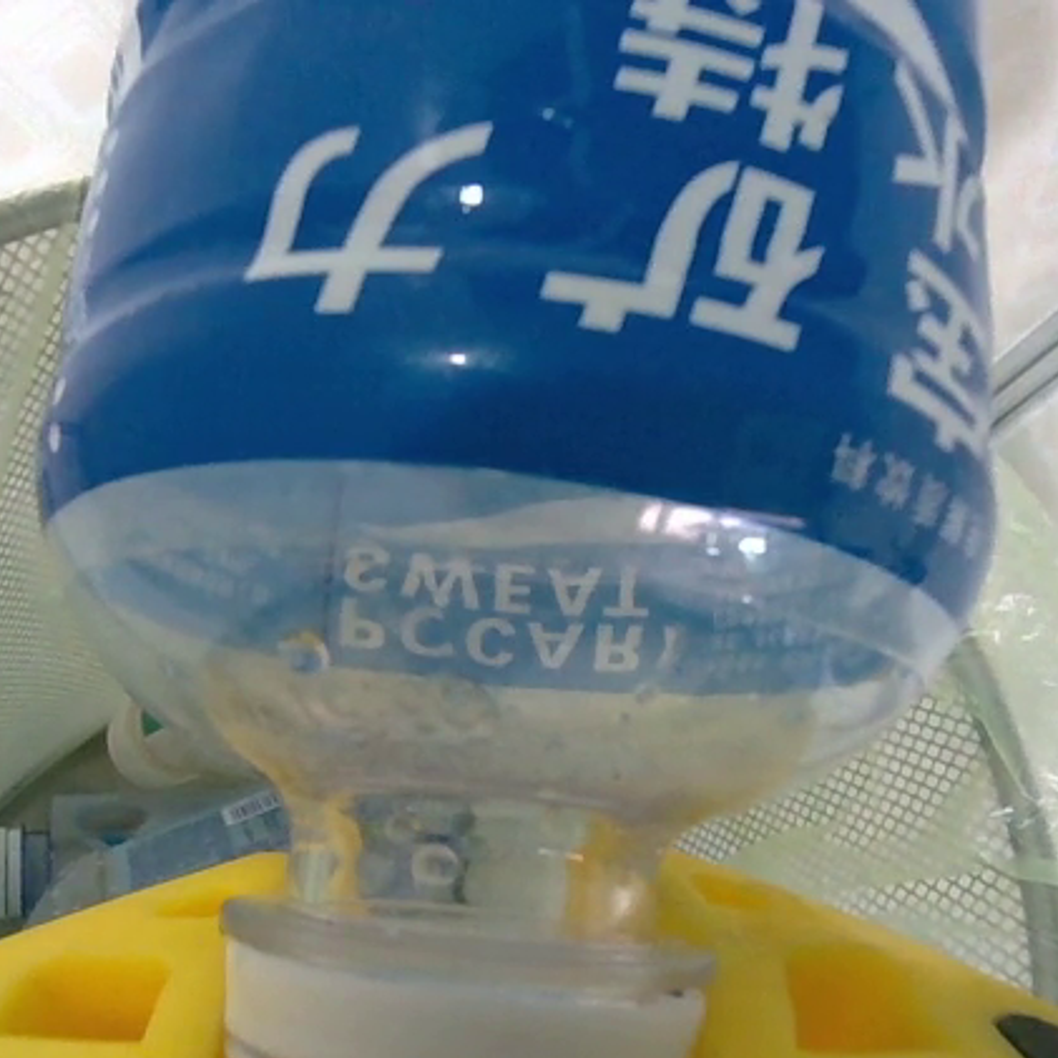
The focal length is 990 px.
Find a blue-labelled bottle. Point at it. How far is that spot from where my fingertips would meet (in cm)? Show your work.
Where the fingertips would meet: pixel (451, 905), depth ≈ 9.5 cm
Blue-labelled bottle: pixel (513, 438), depth ≈ 5.8 cm
Ahead = object depth - fingertip depth = 5.8 - 9.5 = -3.7 cm
Right of the fingertips ≈ 0.3 cm
Down from the fingertips ≈ -3.9 cm
Total distance = sqrt(ahead^2 + right^2 + down^2) = sqrt((-3.7)^2 + 0.3^2 + (-3.9)^2) = 5.4 cm
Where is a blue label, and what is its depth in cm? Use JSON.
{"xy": [654, 250], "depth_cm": 5.9}
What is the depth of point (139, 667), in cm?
7.4
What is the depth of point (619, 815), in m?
0.066
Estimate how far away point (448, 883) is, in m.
0.061
